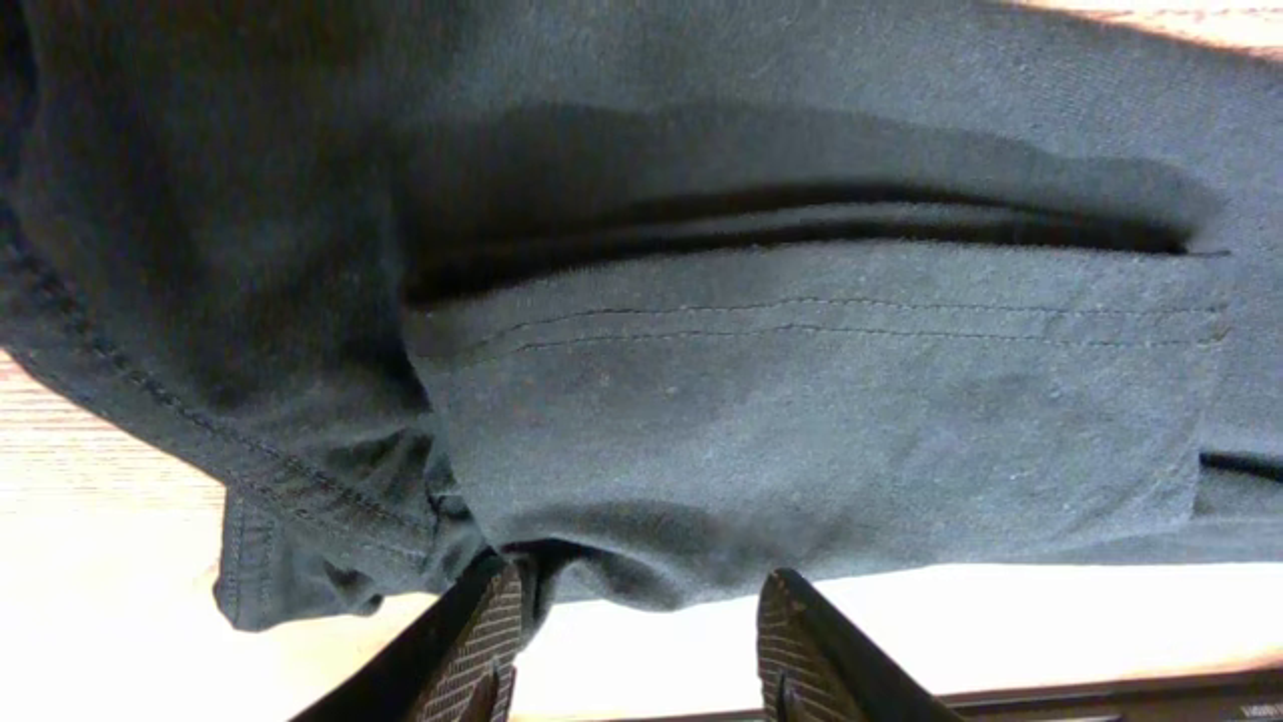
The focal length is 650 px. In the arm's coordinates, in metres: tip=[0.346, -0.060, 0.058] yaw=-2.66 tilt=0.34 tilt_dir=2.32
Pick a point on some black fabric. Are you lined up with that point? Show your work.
Black fabric: at (674, 297)
Going straight down, the gripper lands at: (619, 393)
Gap right in the picture ≈ 0.011 m
Gap up in the picture ≈ 0.018 m
Picture right, in the arm's axes = (cos(yaw), sin(yaw)) = (cos(-2.66), sin(-2.66)) = (-0.886, -0.463)
Picture up, in the arm's axes = (-sin(yaw), cos(yaw)) = (0.463, -0.886)
Move = gap right × picture right + gap up × picture up = 0.011 × (-0.886, -0.463) + 0.018 × (0.463, -0.886) = (-0.001, -0.021) m
Goal = tip + move = (0.346, -0.060) + (-0.001, -0.021) = (0.345, -0.081) m
Length of the move = √((-0.001)² + (-0.021)²) = 0.021 m
Lined up (within 0.02 m)? 0.021 ≥ 0.02, so no
